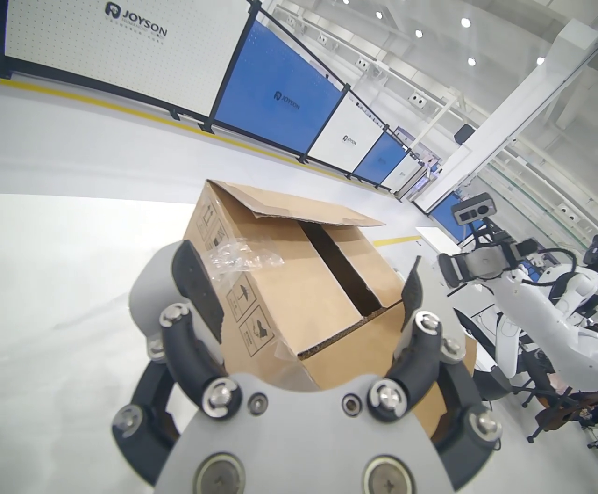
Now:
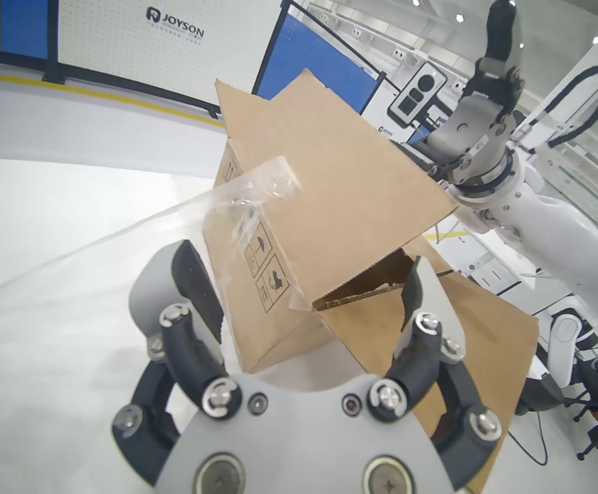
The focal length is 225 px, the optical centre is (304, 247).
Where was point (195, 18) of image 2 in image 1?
[158, 17]
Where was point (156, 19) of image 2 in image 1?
[115, 15]
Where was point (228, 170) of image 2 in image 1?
[206, 212]
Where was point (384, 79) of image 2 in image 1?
[348, 91]
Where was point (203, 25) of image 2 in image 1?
[166, 23]
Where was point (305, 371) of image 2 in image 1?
hidden
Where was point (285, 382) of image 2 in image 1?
hidden
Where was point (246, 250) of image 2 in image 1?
[228, 294]
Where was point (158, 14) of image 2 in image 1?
[118, 10]
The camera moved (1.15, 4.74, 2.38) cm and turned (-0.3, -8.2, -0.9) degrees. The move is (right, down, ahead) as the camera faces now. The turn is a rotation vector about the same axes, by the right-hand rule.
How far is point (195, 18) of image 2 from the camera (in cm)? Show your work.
Match in image 1: (158, 17)
Lens distortion: too large to triangulate
Depth by eye ~ 155.7 cm
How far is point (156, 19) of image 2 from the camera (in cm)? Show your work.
Match in image 1: (115, 15)
Lens distortion: too large to triangulate
Depth by eye ~ 146.1 cm
